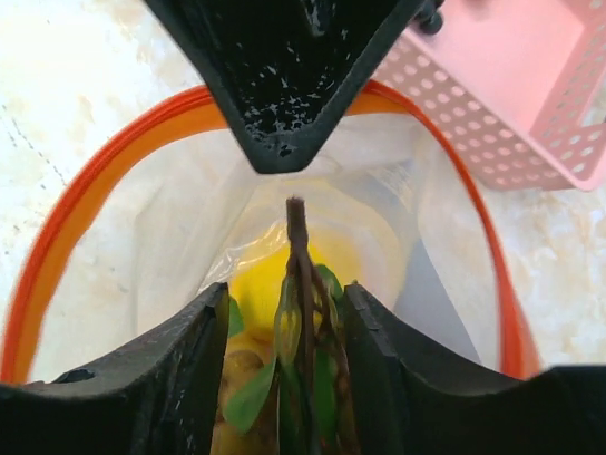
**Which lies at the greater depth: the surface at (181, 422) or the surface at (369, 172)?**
The surface at (369, 172).

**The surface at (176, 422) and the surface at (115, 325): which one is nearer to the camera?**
The surface at (176, 422).

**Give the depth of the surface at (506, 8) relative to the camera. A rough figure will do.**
About 15 inches.

